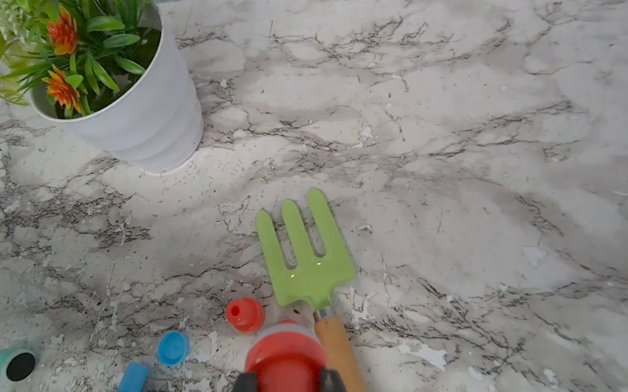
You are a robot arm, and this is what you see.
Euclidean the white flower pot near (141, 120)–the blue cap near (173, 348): 18 cm
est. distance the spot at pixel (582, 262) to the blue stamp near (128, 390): 36 cm
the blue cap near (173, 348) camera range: 26 cm
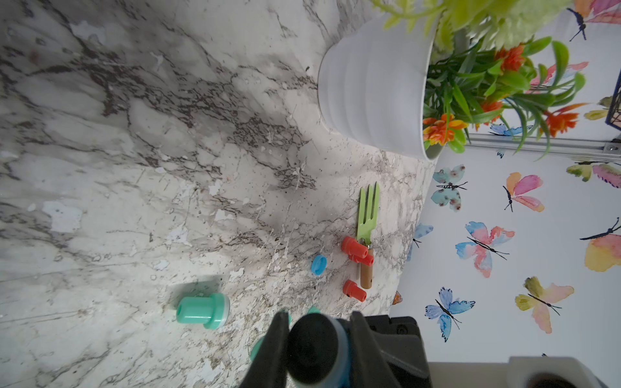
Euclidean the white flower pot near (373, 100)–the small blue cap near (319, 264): 22 cm
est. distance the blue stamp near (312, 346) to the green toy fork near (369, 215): 34 cm
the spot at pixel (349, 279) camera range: 41 cm
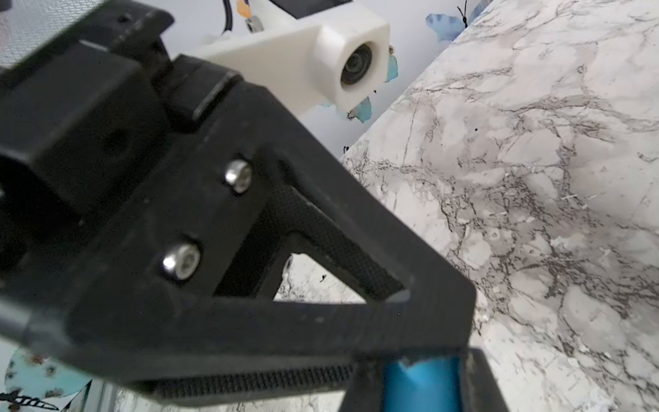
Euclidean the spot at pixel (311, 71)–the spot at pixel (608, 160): 22 cm
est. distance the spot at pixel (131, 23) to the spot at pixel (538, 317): 23 cm
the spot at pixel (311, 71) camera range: 14 cm
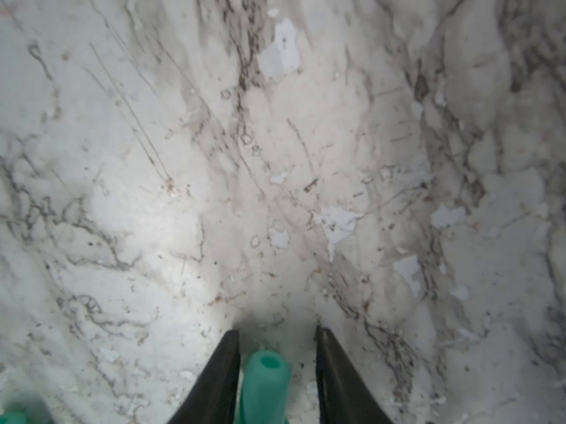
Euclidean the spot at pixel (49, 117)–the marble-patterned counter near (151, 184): 4 cm
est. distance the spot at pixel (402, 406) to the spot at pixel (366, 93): 12 cm
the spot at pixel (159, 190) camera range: 8 cm
